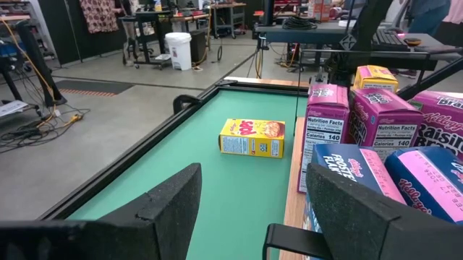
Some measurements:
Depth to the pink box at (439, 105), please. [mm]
In camera coordinates, the pink box at (439, 105) has a depth of 246 mm.
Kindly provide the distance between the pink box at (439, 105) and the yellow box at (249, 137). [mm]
The distance of the pink box at (439, 105) from the yellow box at (249, 137) is about 267 mm.
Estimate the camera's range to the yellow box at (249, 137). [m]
In this image, the depth of the yellow box at (249, 137) is roughly 0.431 m.
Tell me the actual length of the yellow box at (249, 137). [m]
Along its longest axis, the yellow box at (249, 137) measures 0.119 m.
